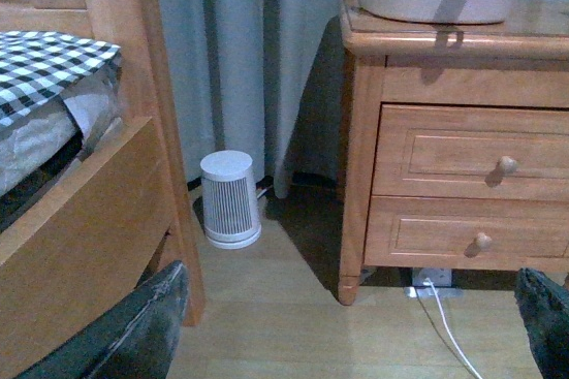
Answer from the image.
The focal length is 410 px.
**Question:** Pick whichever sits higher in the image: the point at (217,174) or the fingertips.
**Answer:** the point at (217,174)

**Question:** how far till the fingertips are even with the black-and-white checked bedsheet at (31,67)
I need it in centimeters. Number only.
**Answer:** 29.9

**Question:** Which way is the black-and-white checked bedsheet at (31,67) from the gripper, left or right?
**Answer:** left

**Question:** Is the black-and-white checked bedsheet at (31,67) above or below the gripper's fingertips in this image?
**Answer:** above

